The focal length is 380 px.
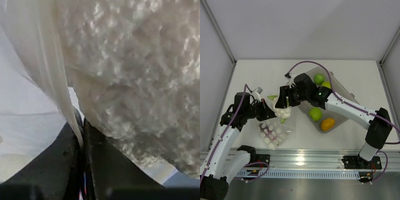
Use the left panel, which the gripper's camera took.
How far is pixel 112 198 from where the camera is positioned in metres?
0.042

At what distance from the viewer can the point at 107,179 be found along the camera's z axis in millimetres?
85

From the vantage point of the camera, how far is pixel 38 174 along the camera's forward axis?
8.8cm

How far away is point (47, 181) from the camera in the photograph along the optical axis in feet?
0.273

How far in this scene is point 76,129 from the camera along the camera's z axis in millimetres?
126

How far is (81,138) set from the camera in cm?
12.0

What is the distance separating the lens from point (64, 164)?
0.094m

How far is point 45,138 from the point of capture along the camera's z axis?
367 mm
